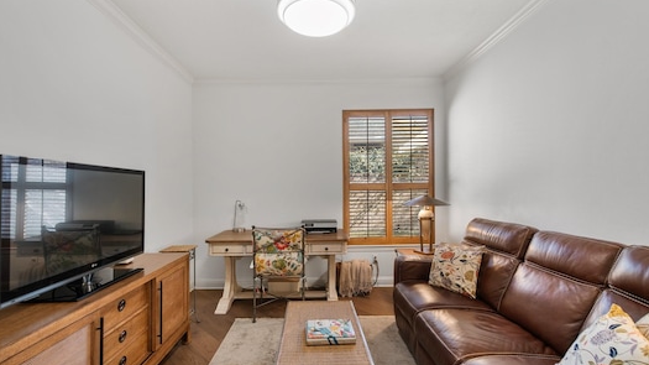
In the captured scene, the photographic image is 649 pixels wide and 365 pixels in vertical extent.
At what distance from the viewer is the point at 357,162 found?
3744mm

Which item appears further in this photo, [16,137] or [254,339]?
[254,339]

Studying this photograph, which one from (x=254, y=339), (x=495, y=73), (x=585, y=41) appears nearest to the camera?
(x=585, y=41)

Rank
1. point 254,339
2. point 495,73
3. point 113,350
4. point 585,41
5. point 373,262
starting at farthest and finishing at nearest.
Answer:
point 373,262 > point 495,73 > point 254,339 > point 585,41 > point 113,350

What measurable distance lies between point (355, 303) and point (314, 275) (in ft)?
2.27

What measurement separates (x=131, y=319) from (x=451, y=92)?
3889mm

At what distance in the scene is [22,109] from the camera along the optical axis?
1.54 metres

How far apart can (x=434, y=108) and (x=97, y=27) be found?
3.54 metres

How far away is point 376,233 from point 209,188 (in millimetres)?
2269

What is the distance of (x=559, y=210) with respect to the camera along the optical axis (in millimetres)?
2027

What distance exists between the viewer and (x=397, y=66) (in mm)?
3351

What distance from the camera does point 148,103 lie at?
106 inches

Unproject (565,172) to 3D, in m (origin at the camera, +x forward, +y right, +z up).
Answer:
(1.98, 1.68, 0.06)

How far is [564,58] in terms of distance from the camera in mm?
2004

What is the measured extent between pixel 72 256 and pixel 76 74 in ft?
4.11

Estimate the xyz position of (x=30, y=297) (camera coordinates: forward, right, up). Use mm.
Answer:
(1193, -1309, -515)

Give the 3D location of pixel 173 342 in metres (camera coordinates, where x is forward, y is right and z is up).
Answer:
(2.04, -1.15, -1.22)

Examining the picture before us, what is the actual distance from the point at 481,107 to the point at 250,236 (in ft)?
9.32

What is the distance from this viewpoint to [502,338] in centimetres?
149

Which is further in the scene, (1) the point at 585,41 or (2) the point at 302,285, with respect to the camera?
(2) the point at 302,285

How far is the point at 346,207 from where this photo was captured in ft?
12.2

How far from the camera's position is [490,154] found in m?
2.82

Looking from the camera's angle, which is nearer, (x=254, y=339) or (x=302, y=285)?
(x=254, y=339)
